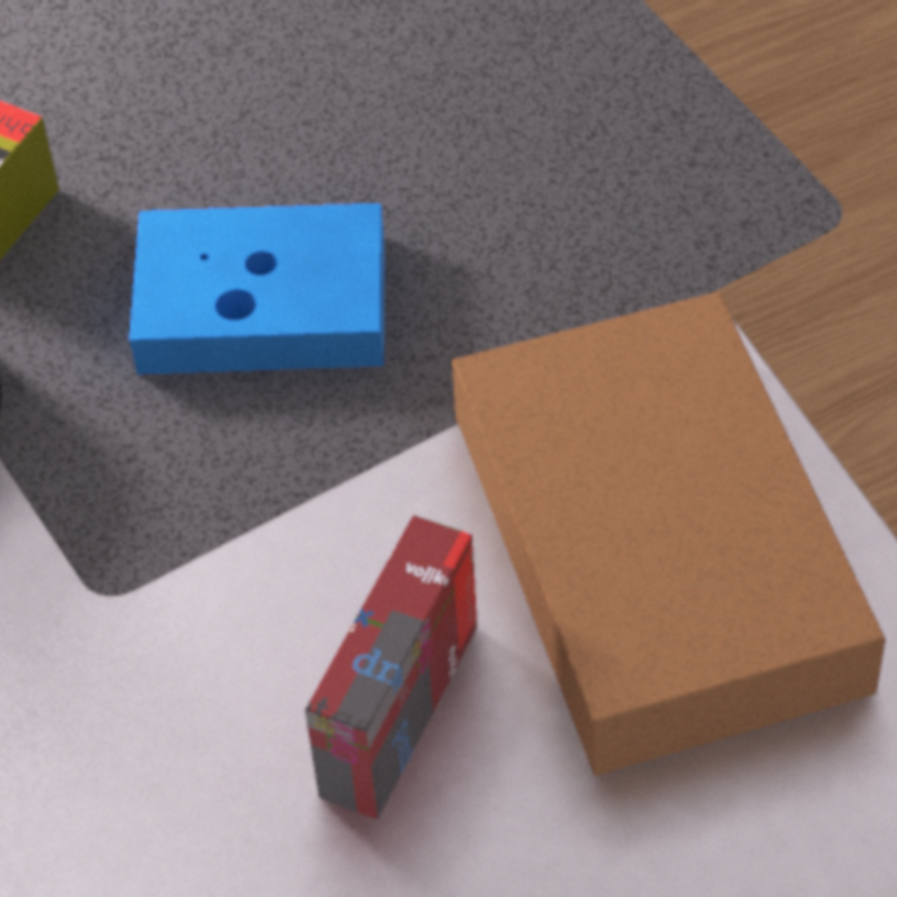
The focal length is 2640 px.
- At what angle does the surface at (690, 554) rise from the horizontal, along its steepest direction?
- ~0°
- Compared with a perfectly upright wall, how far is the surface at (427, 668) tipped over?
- ~0°
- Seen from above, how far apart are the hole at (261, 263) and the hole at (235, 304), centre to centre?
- ~2.5 centimeters
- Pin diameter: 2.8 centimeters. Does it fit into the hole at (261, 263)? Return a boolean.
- false
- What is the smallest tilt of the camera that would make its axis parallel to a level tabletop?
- ~53°
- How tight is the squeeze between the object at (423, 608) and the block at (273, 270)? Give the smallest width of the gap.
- ~12.8 centimeters
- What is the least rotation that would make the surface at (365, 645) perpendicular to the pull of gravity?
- ~0°
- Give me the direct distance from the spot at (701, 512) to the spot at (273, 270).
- ~24.0 centimeters
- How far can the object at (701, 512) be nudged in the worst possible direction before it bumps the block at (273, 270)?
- ~4.4 centimeters
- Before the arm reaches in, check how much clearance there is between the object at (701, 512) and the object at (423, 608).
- ~2.2 centimeters
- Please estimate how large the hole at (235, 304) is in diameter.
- ~1.8 centimeters
